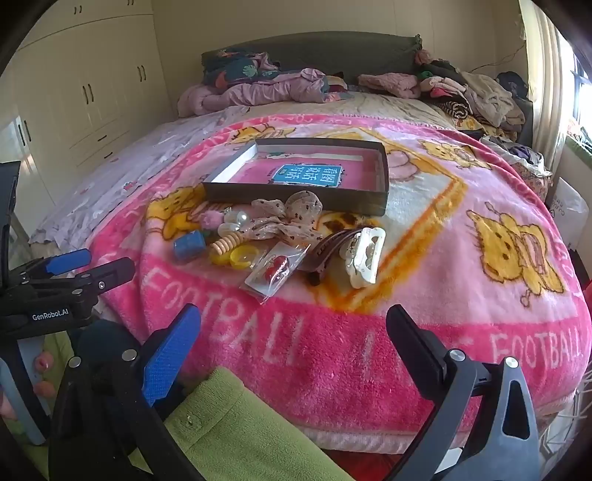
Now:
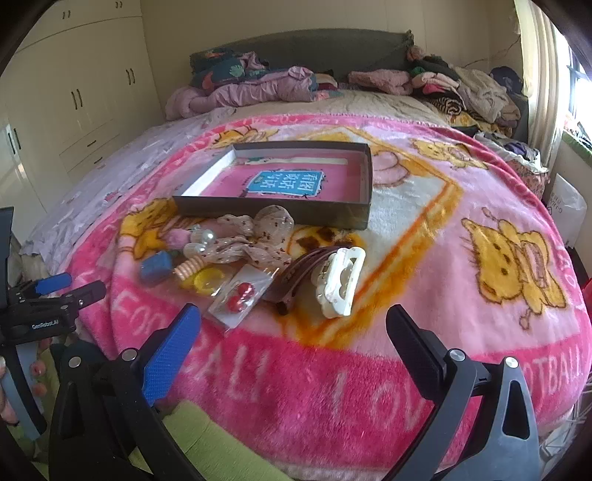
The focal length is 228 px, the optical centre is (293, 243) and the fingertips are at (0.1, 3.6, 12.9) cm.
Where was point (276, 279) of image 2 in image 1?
[308, 253]
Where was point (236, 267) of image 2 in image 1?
[269, 245]
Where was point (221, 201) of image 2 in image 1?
[252, 188]
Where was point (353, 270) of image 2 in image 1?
[376, 247]
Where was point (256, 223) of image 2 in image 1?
[288, 206]
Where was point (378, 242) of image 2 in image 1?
[394, 226]
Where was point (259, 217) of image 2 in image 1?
[291, 201]
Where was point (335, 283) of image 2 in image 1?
[362, 256]
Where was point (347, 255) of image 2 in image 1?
[370, 234]
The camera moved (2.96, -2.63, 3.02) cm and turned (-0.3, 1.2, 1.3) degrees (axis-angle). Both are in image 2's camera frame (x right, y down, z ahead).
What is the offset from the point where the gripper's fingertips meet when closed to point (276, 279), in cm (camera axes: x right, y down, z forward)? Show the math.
Match in image 1: (308, 253)
Lens distortion: small
With the camera's turn undone = (308, 253) rotated by (0.3, -1.2, -1.3) degrees = (303, 252)
Disparity in x = 303 - 276 = 27 px
Pixels from centre = 303 - 293 = 10 px
Depth = (focal length * move right - pixels from centre * move ahead) / disparity = (228 * 2.96 - 10 * 3.02) / 27 = (674.88 - 30.2) / 27 = 644.68 / 27 = 23.9 cm
Right of the camera = (x - centre x) * depth / focal length = (276 - 293) * 23.9 / 228 = -1.8 cm
Down from the camera = (y - centre y) * depth / focal length = (279 - 243) * 23.9 / 228 = 3.8 cm
From the fingertips = (right, down, depth) - fingertips = (-1.8, 3.8, 23.9) - (0.1, 3.6, 12.9) = (-1.9, 0.2, 11.0) cm
Between the fingers? no
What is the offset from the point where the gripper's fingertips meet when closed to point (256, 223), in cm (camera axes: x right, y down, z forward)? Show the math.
Match in image 1: (288, 206)
Lens distortion: small
With the camera's turn undone = (288, 206) rotated by (0.3, -1.2, -1.3) degrees = (282, 205)
Disparity in x = 282 - 256 = 26 px
Pixels from centre = 282 - 293 = -11 px
Depth = (focal length * move right - pixels from centre * move ahead) / disparity = (228 * 2.96 - (-11) * 3.02) / 26 = (674.88 - (-33.22)) / 26 = 708.1 / 26 = 27.2 cm
Right of the camera = (x - centre x) * depth / focal length = (256 - 293) * 27.2 / 228 = -4.4 cm
Down from the camera = (y - centre y) * depth / focal length = (223 - 243) * 27.2 / 228 = -2.4 cm
From the fingertips = (right, down, depth) - fingertips = (-4.4, -2.4, 27.2) - (0.1, 3.6, 12.9) = (-4.5, -6.0, 14.3) cm
Between the fingers? no
